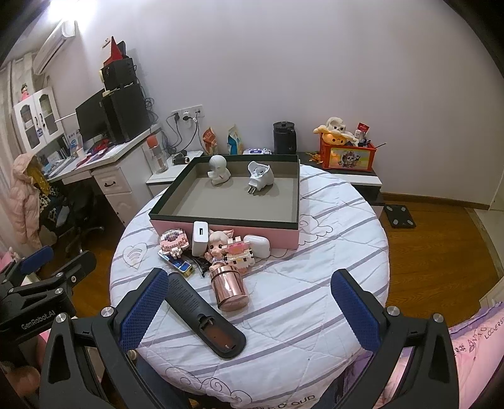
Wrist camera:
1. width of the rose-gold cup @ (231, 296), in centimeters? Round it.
Close to 4cm.
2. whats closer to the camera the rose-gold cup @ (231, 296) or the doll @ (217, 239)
The rose-gold cup, by the look of it.
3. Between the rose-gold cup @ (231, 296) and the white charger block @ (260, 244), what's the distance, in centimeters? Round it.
9cm or so.
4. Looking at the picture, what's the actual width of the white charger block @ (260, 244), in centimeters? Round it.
Something like 3cm.
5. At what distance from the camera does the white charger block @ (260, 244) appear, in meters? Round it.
Somewhere near 0.30m.
